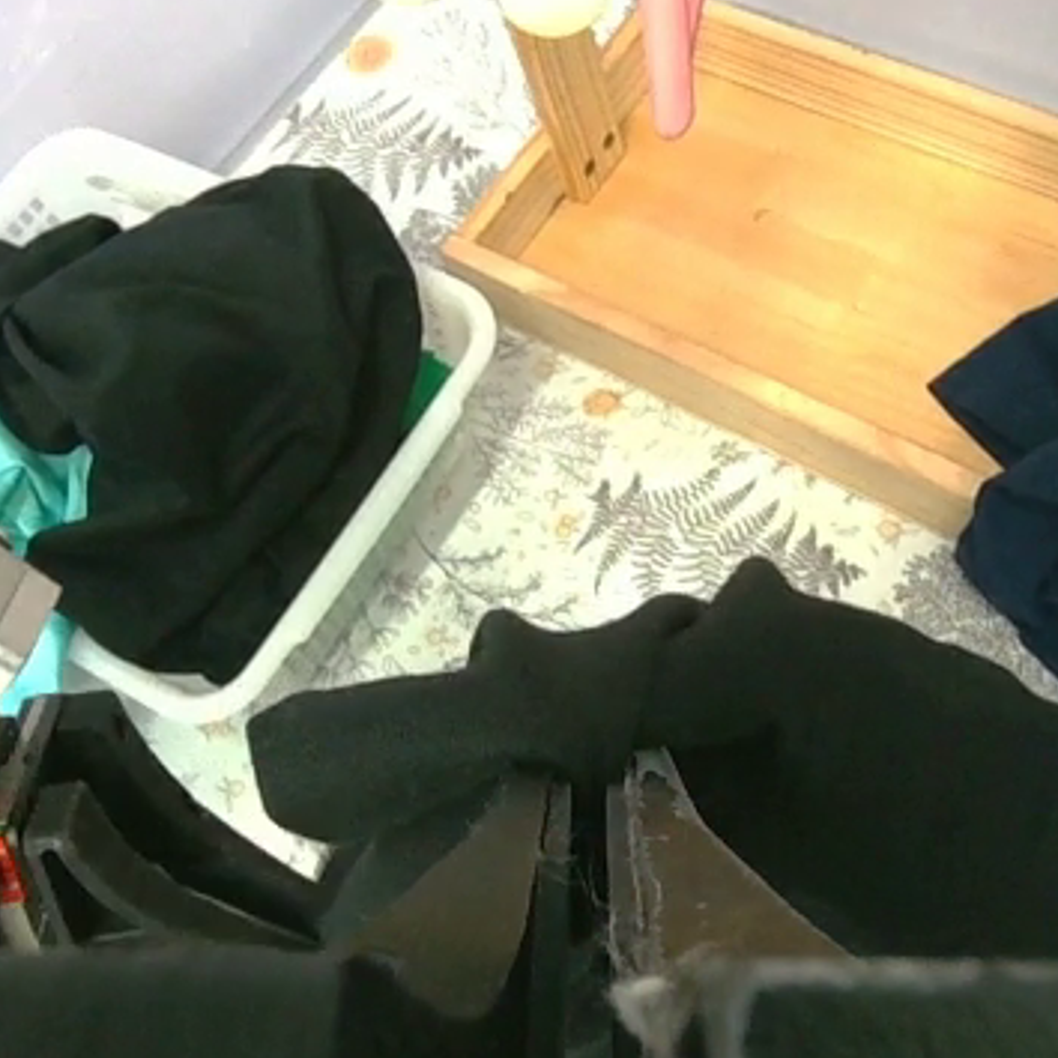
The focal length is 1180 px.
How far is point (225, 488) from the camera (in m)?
0.534
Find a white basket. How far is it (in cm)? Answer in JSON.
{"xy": [88, 171], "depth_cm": 70.5}
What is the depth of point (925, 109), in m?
0.688
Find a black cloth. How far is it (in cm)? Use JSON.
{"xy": [225, 348], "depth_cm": 51.8}
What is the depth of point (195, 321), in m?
0.511
